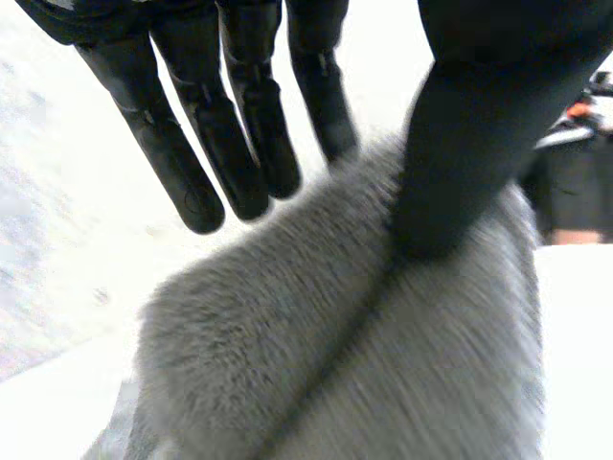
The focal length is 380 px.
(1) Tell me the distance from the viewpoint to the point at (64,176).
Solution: It's 594mm away.
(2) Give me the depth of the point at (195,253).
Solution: I'd estimate 766mm.
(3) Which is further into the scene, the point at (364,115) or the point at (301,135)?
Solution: It would be the point at (364,115).
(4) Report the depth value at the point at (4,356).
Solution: It's 524mm away.
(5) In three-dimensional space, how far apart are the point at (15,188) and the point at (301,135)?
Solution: It's about 672mm.
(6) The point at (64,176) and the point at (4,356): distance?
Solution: I'd say 276mm.
